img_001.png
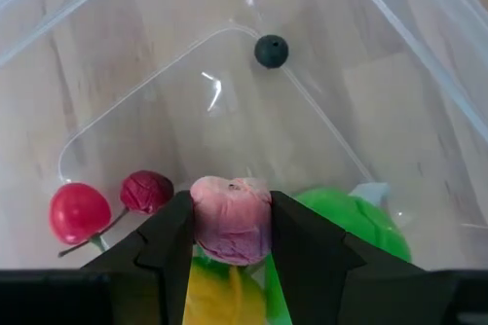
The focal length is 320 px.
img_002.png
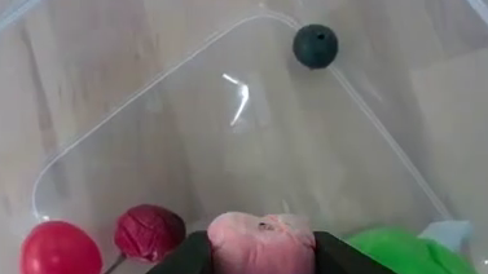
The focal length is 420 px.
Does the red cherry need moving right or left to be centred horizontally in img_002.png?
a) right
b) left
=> a)
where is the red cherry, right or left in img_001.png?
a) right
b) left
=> b)
